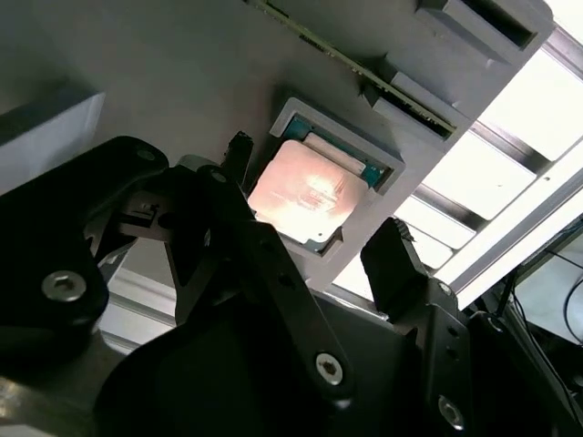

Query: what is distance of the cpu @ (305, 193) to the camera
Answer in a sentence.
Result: The cpu @ (305, 193) has a depth from the camera of 15.8 cm.
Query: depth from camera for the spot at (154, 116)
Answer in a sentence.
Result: Measured from the camera, the spot at (154, 116) is 15.6 cm away.
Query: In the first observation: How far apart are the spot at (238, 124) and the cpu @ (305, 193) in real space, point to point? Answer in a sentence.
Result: Going straight from the spot at (238, 124) to the cpu @ (305, 193) covers 4.2 cm.
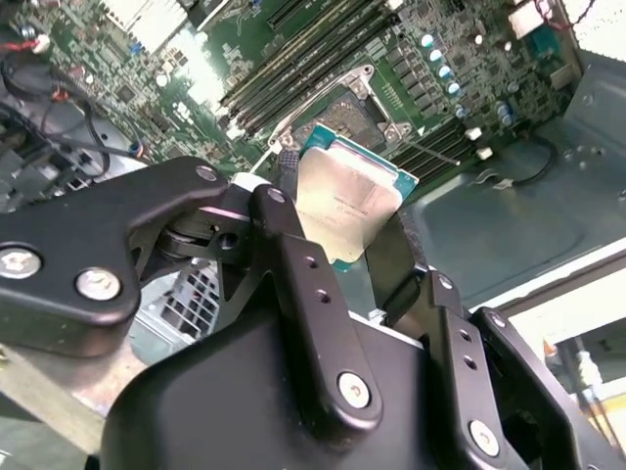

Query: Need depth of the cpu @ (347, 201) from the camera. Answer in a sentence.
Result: From the lens, the cpu @ (347, 201) is about 14.6 cm away.
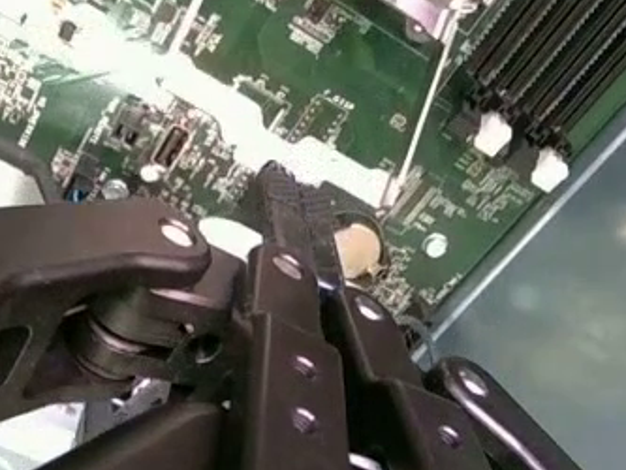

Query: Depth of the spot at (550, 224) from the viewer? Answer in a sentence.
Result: The spot at (550, 224) is at a depth of 23.0 cm.
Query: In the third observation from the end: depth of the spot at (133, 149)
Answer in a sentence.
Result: The range from the camera to the spot at (133, 149) is 10.1 cm.
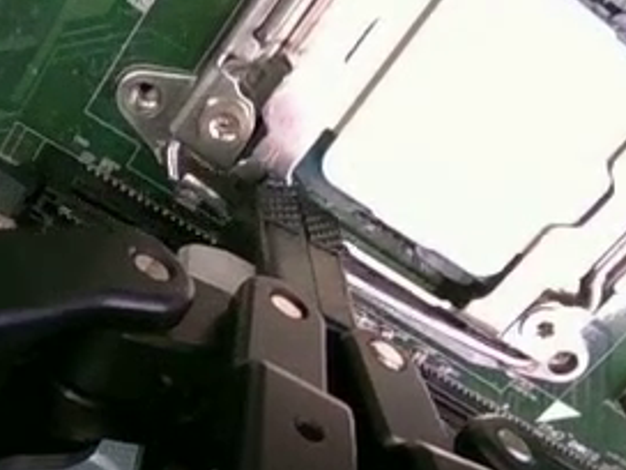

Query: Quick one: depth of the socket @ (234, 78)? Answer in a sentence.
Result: From the look of it, the socket @ (234, 78) is 14.4 cm from the camera.
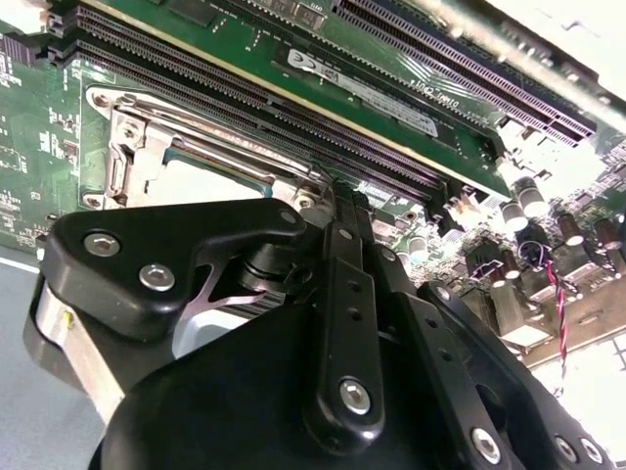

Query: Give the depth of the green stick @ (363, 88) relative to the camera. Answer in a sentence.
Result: The distance between the lens and the green stick @ (363, 88) is 10.8 cm.
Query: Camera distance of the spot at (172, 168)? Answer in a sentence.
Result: Relative to the camera, the spot at (172, 168) sits at a depth of 14.6 cm.
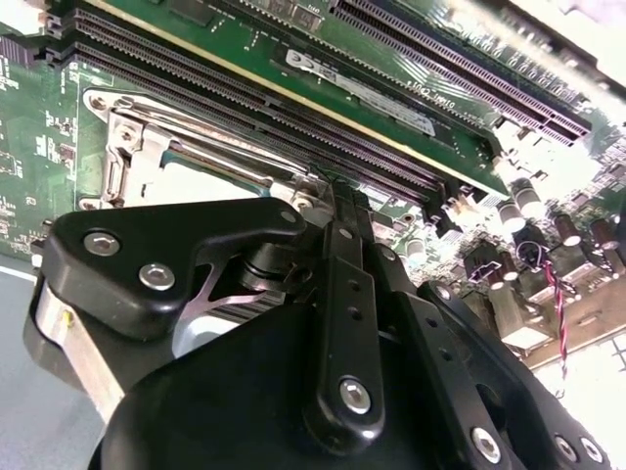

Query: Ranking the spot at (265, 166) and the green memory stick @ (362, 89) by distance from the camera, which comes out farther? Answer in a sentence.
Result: Of the pair the spot at (265, 166) and the green memory stick @ (362, 89), the one farther out is the spot at (265, 166).
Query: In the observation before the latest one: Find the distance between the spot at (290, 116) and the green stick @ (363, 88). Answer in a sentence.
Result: The straight-line distance between the spot at (290, 116) and the green stick @ (363, 88) is 3.1 cm.
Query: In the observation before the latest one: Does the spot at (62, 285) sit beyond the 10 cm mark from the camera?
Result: no
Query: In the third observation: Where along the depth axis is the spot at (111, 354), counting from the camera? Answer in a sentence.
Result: The camera sees the spot at (111, 354) at a depth of 10.5 cm.
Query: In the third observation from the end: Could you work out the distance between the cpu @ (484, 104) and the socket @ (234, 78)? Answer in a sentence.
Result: The actual distance between the cpu @ (484, 104) and the socket @ (234, 78) is close to 3.9 cm.
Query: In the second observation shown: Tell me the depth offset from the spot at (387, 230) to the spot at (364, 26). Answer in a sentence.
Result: The spot at (364, 26) sits deeper in the scene than the spot at (387, 230), by 12.1 cm.
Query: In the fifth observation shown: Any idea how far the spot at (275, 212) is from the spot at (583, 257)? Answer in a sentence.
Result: Measured point to point, the spot at (275, 212) and the spot at (583, 257) are 12.9 cm apart.
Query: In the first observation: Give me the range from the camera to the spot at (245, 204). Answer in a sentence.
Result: Along the camera's viewing axis, the spot at (245, 204) is 10.5 cm out.
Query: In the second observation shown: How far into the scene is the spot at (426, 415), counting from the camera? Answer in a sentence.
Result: The camera sees the spot at (426, 415) at a depth of 7.5 cm.
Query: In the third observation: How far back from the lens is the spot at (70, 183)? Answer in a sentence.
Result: The camera sees the spot at (70, 183) at a depth of 21.9 cm.
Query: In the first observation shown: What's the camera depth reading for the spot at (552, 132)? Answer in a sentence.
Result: The estimated depth of the spot at (552, 132) from the camera is 16.2 cm.
